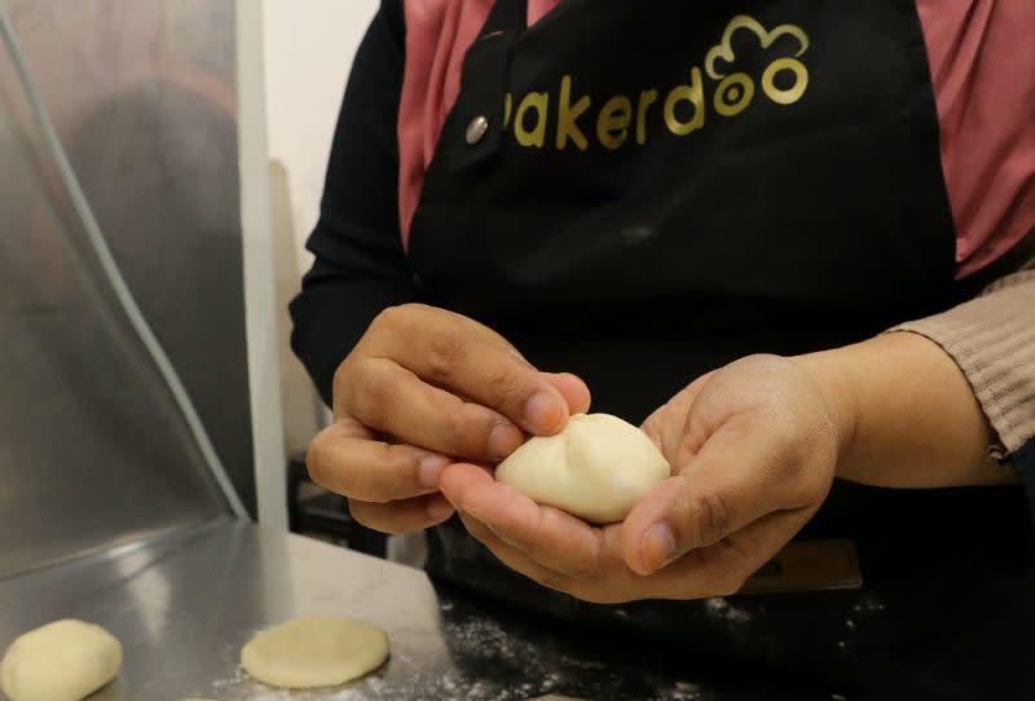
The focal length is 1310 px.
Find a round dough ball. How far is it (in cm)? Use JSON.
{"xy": [588, 468], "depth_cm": 52.3}
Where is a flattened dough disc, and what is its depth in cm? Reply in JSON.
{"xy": [315, 652], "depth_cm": 62.8}
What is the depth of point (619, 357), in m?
0.626
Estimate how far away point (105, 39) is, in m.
0.833
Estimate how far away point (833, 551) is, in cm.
58.4
